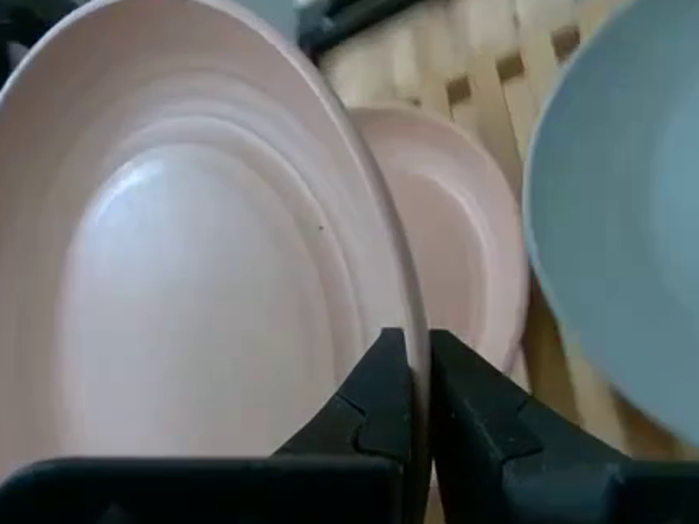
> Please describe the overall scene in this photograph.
A black gripper holds a large, pale pink dish by its rim, with the dish filling much of the left side of the view. A smaller pink dish lies behind it, and part of a blue-green dish is visible on the right. Beneath them is a light-coloured slatted surface that resembles wood.
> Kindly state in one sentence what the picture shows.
The picture shows a black gripper holding a pale pink dish, with another pink dish and a blue-green dish nearby over a slatted surface.
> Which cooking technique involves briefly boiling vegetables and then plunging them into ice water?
Blanching
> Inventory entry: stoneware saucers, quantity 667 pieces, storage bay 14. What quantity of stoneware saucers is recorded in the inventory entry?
The recorded quantity is 667 pieces.
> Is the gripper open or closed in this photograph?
Closed on a dish's rim
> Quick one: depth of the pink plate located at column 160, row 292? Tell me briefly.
It's about 6.6 inches away.
